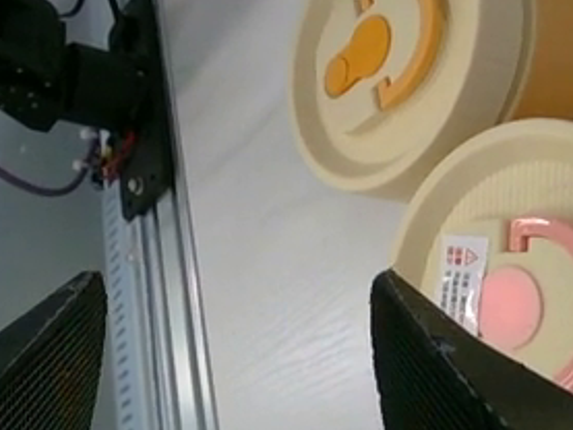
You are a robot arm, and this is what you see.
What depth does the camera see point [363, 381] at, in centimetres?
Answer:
About 38.9 centimetres from the camera.
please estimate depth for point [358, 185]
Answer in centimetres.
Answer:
Maybe 31.2 centimetres.
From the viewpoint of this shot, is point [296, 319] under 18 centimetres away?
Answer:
nope
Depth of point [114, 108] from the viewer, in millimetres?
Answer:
About 616 millimetres from the camera.
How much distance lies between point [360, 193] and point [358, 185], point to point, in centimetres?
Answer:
Looks like 0.4 centimetres.
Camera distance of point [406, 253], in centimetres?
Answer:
About 28.5 centimetres.
